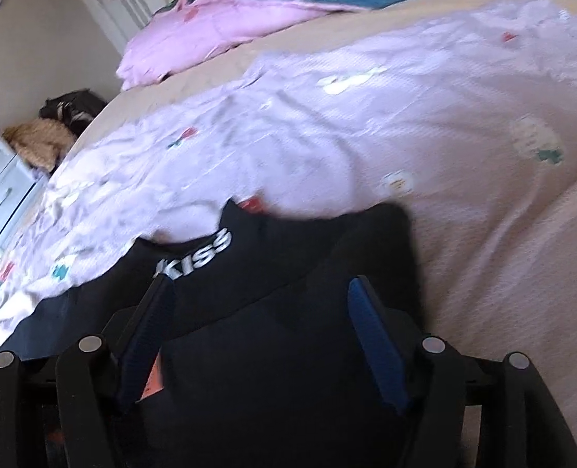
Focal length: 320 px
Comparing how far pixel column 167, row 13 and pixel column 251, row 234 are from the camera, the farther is pixel column 167, row 13.
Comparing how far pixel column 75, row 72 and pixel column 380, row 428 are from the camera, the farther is pixel column 75, row 72.
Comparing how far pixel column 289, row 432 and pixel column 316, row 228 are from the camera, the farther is pixel column 316, row 228.
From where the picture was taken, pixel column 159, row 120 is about 56.5 cm away.
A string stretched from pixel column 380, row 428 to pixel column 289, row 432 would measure 5.2 cm.
